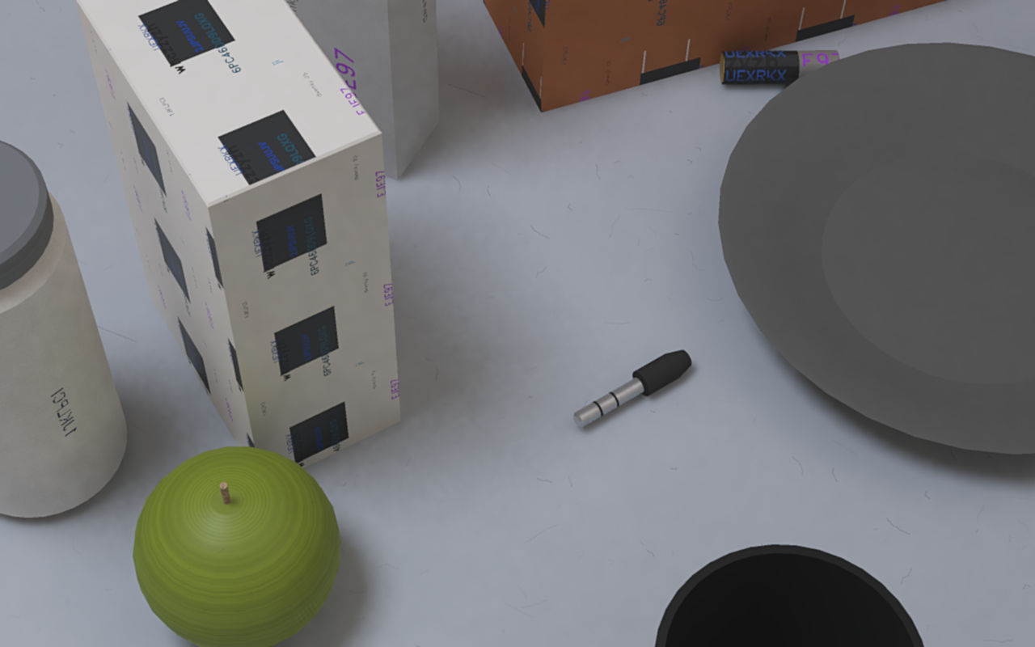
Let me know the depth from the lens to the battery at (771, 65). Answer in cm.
76.4 cm
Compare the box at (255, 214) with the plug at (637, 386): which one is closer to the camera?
The box
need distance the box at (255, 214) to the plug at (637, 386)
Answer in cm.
19.4 cm
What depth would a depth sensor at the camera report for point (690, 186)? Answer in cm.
74.1 cm
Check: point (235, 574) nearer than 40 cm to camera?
Nope
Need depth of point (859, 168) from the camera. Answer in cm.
74.1 cm
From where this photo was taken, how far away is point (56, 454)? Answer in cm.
61.2 cm
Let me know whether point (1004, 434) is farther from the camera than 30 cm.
Yep
